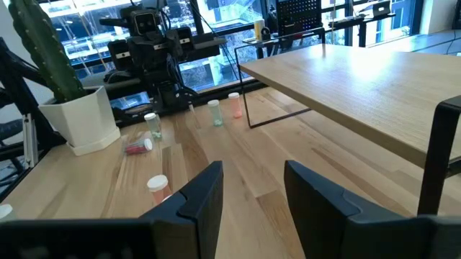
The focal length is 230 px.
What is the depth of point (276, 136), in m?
0.479
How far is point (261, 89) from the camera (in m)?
0.770
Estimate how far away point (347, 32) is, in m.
3.072
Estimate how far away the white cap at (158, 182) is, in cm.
28.5
